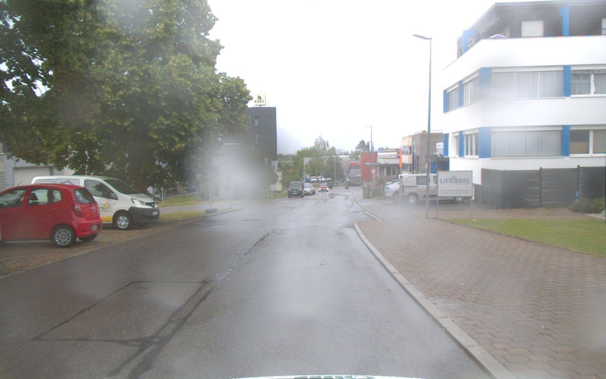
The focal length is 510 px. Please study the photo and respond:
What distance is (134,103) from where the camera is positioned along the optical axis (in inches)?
678

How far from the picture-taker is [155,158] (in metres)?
22.8

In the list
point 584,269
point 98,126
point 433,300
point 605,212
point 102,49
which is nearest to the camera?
point 433,300

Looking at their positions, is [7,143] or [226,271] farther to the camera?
[7,143]

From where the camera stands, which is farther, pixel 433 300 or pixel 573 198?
pixel 573 198

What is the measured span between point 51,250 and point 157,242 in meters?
2.51

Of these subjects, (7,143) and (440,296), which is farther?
(7,143)

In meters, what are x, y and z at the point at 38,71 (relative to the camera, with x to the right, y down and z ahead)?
(-5.83, -2.37, 11.01)

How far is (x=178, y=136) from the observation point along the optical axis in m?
17.4

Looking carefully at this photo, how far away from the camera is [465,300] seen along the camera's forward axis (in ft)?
22.0

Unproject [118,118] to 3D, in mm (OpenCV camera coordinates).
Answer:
(-6207, -2110, 16725)

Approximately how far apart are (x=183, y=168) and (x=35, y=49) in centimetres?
1163

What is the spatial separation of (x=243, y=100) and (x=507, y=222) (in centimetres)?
1171

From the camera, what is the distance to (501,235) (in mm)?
13492

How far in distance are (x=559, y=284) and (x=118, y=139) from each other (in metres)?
14.3

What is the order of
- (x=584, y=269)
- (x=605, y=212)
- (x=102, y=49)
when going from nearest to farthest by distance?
(x=584, y=269) < (x=102, y=49) < (x=605, y=212)

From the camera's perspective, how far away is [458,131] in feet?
116

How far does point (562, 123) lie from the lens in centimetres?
2895

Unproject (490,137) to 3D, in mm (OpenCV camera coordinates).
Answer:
(10457, -2695, 29243)

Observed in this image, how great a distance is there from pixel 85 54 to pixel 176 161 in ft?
37.8

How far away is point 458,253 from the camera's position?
10725 mm

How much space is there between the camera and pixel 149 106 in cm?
1825

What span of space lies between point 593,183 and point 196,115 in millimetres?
19814
